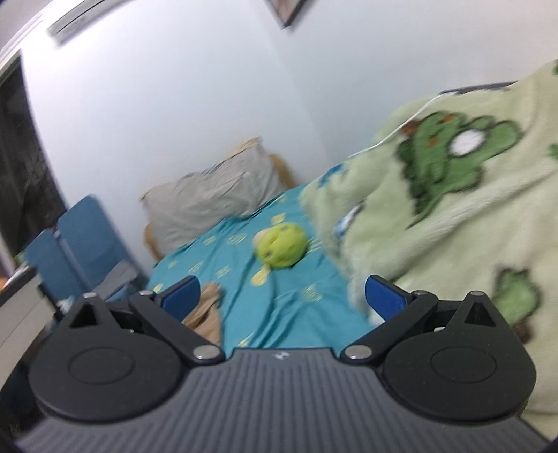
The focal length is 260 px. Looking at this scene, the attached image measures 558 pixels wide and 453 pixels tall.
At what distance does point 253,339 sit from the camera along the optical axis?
41.8cm

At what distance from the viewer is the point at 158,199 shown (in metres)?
1.13

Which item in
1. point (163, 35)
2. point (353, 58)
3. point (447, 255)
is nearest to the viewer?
point (447, 255)

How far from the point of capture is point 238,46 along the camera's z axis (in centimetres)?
117.7

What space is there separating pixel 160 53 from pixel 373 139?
1.32 m

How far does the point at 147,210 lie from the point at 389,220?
115.9 centimetres

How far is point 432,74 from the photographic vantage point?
51.1 cm

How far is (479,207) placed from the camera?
161 millimetres

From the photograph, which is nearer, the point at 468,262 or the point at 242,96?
the point at 468,262

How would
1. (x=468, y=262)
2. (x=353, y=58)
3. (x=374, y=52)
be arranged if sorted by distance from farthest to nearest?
(x=353, y=58) → (x=374, y=52) → (x=468, y=262)

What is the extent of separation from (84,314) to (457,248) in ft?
0.77

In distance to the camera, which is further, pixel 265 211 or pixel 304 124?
pixel 304 124

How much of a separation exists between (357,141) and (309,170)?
409mm

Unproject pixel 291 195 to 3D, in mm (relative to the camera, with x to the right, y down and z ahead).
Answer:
(28, -95, 1134)

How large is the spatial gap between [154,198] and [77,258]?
2.250 feet

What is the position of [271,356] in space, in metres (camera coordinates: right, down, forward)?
(-0.003, 0.033, 0.055)

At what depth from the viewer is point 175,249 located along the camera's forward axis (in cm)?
111.9

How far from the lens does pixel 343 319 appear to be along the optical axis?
0.41 meters

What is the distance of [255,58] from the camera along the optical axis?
1.22 metres

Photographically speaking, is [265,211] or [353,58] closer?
[353,58]

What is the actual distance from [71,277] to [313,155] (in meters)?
1.64

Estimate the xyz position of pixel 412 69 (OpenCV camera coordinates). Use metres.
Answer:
(0.346, -0.403, 0.561)

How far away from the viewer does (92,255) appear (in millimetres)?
1193
